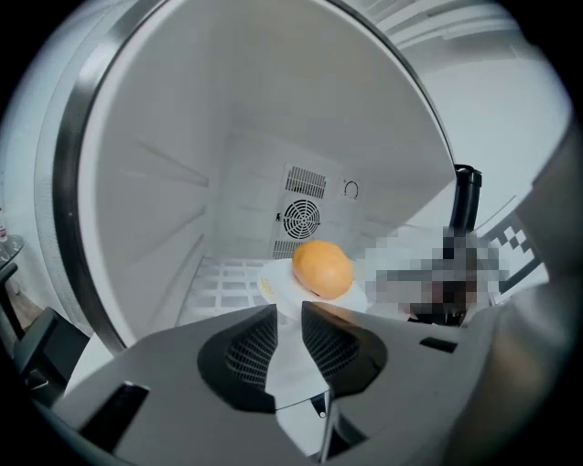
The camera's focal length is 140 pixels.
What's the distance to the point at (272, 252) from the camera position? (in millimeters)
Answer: 281 mm
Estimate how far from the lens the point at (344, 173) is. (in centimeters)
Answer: 29.1 cm
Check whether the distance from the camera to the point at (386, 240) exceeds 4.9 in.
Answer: Yes
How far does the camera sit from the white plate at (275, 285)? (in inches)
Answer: 6.9 in
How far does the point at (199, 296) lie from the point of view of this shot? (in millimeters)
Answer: 127 mm
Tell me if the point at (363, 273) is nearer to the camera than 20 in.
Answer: Yes
